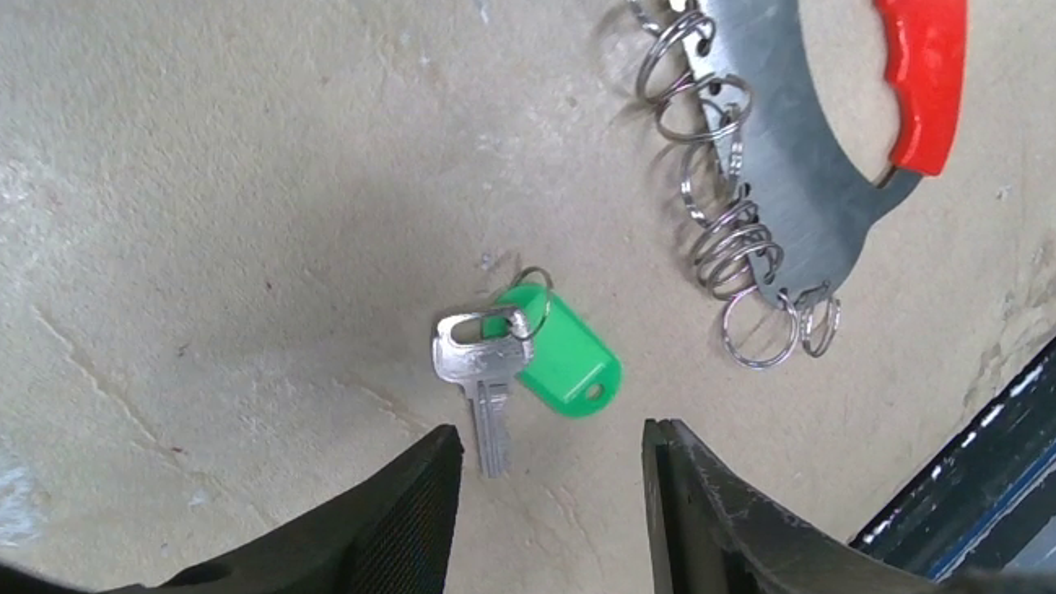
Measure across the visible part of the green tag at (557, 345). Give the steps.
Physical size ≈ 2.2 cm
Opposite edges: (522, 380), (582, 322)
Size in the image = √((582 − 522)² + (380 − 322)²) = 83 px
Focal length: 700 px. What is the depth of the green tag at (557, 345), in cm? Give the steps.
Distance = focal length × physical size / size in the image = 700 × 2.2 / 83 = 18.6 cm
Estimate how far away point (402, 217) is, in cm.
15.5
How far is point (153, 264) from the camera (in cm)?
13.6
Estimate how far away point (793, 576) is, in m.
0.070
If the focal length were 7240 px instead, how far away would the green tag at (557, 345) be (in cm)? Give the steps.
Distance = focal length × physical size / size in the image = 7240 × 2.2 / 83 = 191.9 cm
